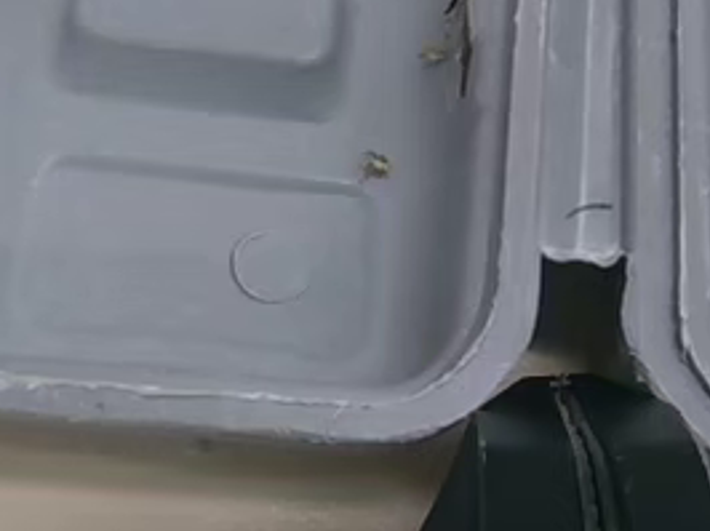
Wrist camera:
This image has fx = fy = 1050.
measured depth of point <692, 94>: 9.5 cm
lens-to-point <615, 340> distance: 9.5 cm
camera-to-point <463, 126> distance: 10.0 cm
camera range to point <140, 404>: 8.6 cm
depth at point <705, 156>: 9.3 cm
point <511, 214> distance from lens: 9.0 cm
point <57, 252> z distance from camera: 10.5 cm
